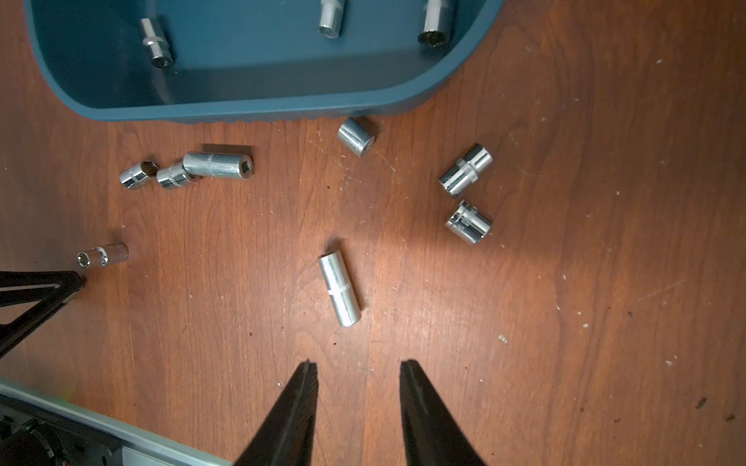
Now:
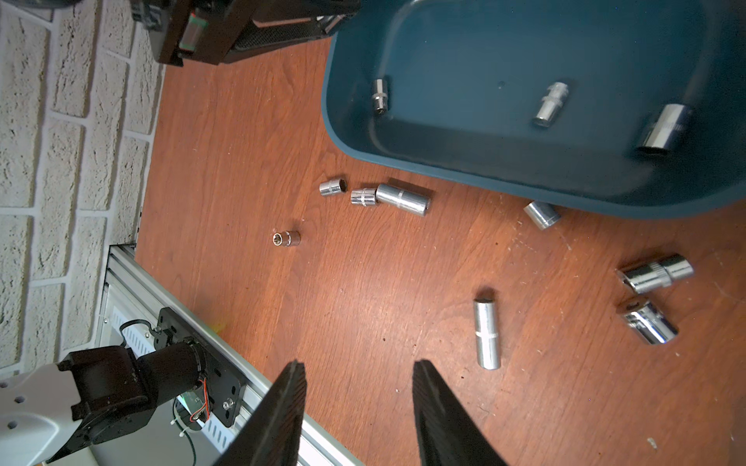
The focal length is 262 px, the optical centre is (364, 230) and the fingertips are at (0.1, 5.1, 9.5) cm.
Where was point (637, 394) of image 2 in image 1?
[482, 297]
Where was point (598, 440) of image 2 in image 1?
[463, 356]
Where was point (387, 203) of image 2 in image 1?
[205, 176]
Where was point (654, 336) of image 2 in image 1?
[475, 233]
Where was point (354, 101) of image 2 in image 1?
[128, 57]
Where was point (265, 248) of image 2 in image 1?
[92, 276]
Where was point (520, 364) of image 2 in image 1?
[382, 308]
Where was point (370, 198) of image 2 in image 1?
[181, 176]
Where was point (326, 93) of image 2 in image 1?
[42, 53]
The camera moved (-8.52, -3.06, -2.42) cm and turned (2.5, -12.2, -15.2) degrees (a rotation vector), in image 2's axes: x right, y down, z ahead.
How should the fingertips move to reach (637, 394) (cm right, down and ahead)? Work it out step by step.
In image 1: (482, 297)
Lens distortion: small
Without the rotation = (482, 297) rotated by (-2.5, 12.2, 15.2) degrees = (531, 359)
Shift in x = 531 − 637 = -106 px
Pixels from centre = 531 − 364 = 167 px
Depth = (focal length × move right − pixels from centre × move ahead) / shift = (262 × (-8.52) − 167 × (-2.42)) / (-106) = (-2232.24 − (-404.14)) / (-106) = -1828.1 / (-106) = 17.2 cm
Right of the camera ≈ 18.1 cm
Down from the camera ≈ 10.0 cm
From the fingertips = (right, down, depth) − fingertips = (18.1, 10.0, 17.2) − (0.1, 5.1, 9.5) = (18.0, 4.9, 7.7) cm
If I closed now, would that point be between the fingertips? no
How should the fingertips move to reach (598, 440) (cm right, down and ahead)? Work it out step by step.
In image 1: (463, 356)
Lens distortion: small
Without the rotation = (463, 356) rotated by (-2.5, 12.2, 15.2) degrees = (491, 416)
Shift in x = 491 − 598 = -107 px
Pixels from centre = 491 − 364 = 127 px
Depth = (focal length × move right − pixels from centre × move ahead) / shift = (262 × (-8.52) − 127 × (-2.42)) / (-107) = (-2232.24 − (-307.34)) / (-107) = -1924.9 / (-107) = 18.0 cm
Right of the camera ≈ 16.2 cm
Down from the camera ≈ 13.5 cm
From the fingertips = (right, down, depth) − fingertips = (16.2, 13.5, 18.0) − (0.1, 5.1, 9.5) = (16.1, 8.4, 8.5) cm
If I closed now, would that point be between the fingertips? no
